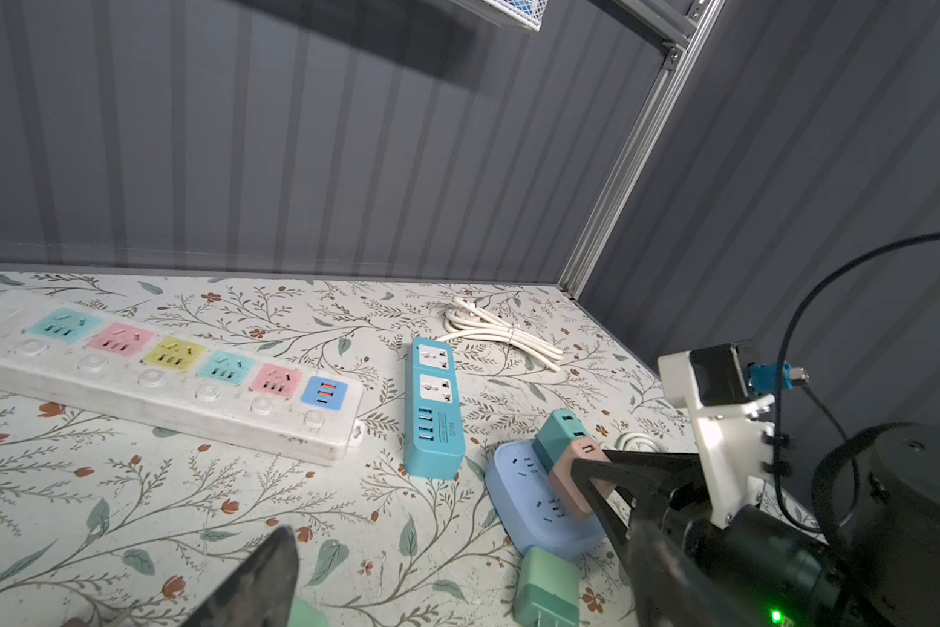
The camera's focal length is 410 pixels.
Input: If the gripper moved right, as seen from its wrist camera, would that carry it toward the green plug seen at (306, 626)?
[1] yes [2] no
Output: 2
Input: Is the strip of image to the left of the floral cloth seen at (57, 513) wider than the strip to its right?
[1] no [2] yes
Output: 1
